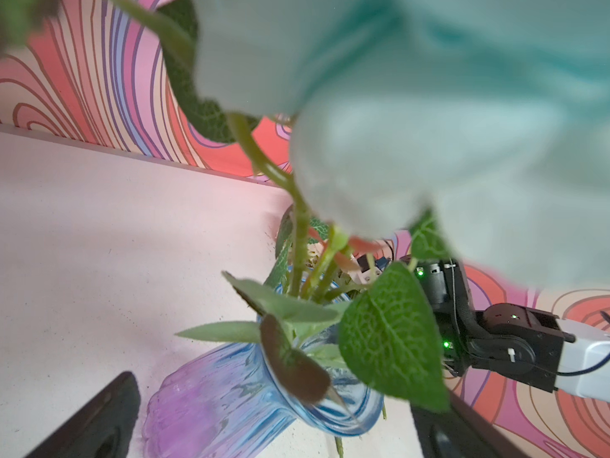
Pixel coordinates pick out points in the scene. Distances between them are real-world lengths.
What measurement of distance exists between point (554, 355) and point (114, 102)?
64.8 centimetres

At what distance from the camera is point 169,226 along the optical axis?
0.432 m

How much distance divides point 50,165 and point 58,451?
44.0 cm

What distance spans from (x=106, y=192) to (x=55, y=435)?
41.5cm

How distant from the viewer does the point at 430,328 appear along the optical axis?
0.064m

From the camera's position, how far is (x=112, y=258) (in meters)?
0.336

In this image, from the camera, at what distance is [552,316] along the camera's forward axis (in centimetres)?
35.5

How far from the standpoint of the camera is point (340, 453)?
1.288 feet

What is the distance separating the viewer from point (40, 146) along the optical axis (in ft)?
1.174

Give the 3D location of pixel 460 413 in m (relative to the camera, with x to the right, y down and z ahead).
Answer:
(0.039, 0.044, 0.077)

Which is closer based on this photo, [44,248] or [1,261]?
[1,261]

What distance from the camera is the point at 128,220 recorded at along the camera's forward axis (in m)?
0.386

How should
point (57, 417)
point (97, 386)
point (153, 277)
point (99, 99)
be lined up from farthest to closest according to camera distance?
point (99, 99)
point (153, 277)
point (97, 386)
point (57, 417)

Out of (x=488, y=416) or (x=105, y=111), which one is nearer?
(x=105, y=111)

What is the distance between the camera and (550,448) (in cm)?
60.3

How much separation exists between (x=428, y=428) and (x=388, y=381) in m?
0.034

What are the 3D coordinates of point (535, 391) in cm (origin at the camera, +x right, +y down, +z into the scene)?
(45.0, 30.1, 61.2)

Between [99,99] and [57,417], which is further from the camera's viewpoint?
[99,99]

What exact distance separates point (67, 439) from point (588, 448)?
82.7cm

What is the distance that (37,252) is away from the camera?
0.925 feet

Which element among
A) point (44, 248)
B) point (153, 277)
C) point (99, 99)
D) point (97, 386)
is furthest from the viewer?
point (99, 99)

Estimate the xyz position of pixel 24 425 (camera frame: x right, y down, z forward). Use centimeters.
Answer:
(-23.1, 15.1, 20.6)

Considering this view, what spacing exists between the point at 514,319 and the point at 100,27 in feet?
2.016
